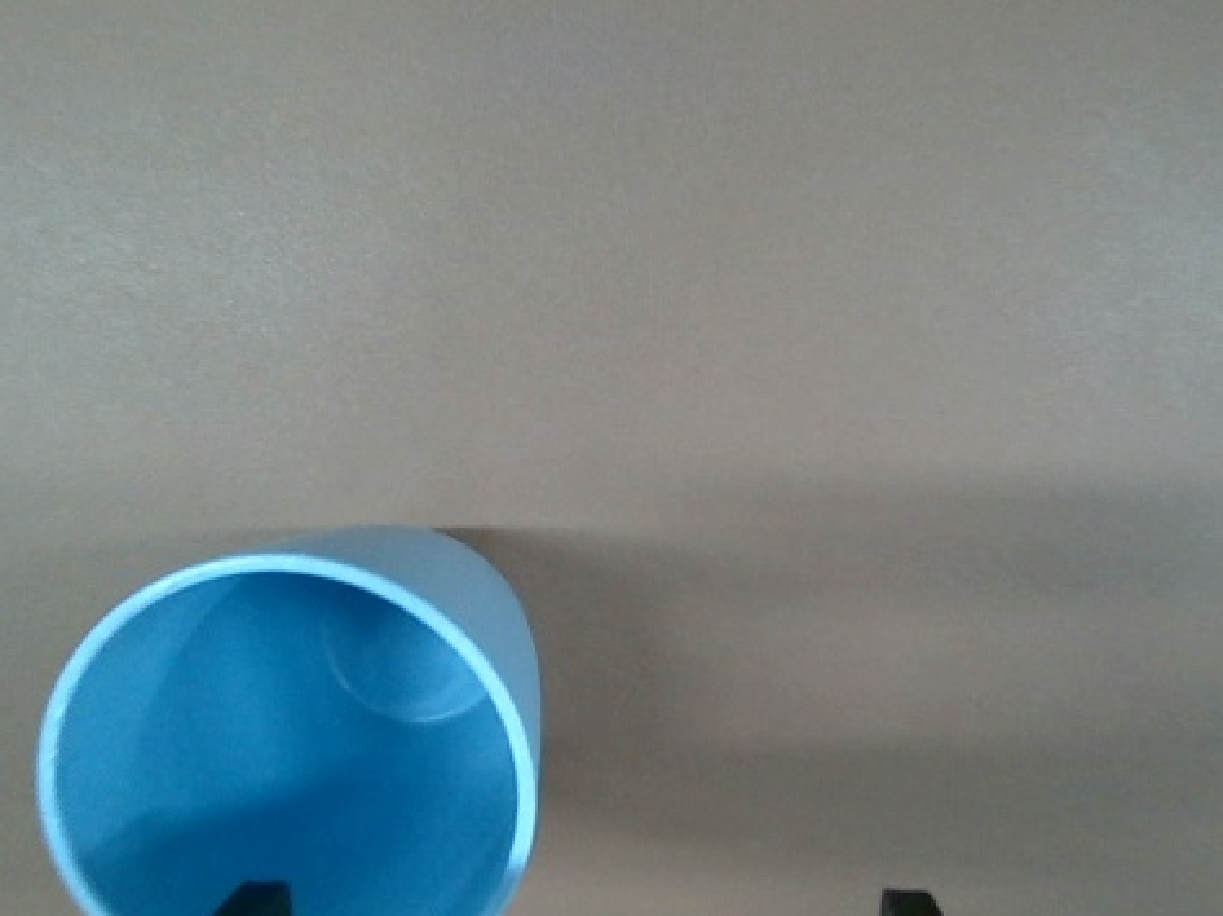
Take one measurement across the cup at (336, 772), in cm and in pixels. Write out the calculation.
Real size ≈ 7.7 cm
Endpoints: (37, 772), (536, 772)
Size in the image = 536 − 37 = 499 px
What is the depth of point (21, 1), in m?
0.232
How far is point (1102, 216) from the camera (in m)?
0.246
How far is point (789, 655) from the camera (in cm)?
26.4
